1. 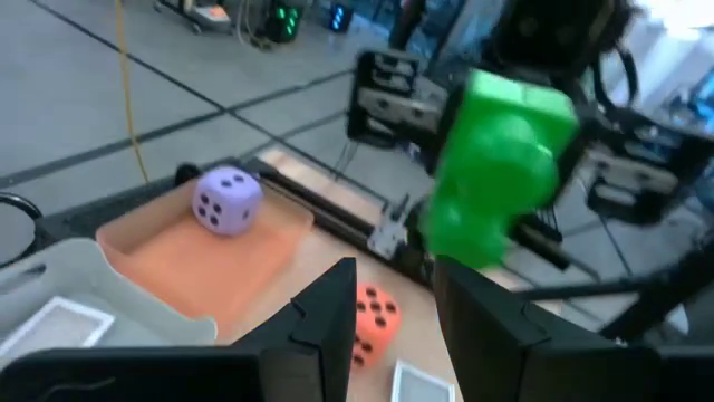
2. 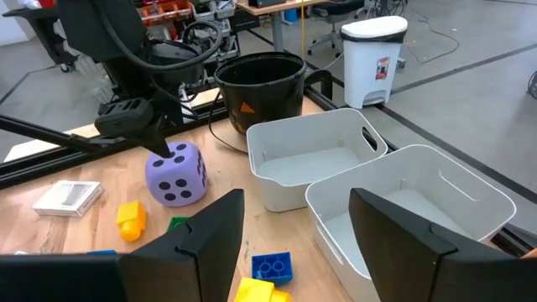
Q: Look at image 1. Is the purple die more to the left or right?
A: left
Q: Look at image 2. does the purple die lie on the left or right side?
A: left
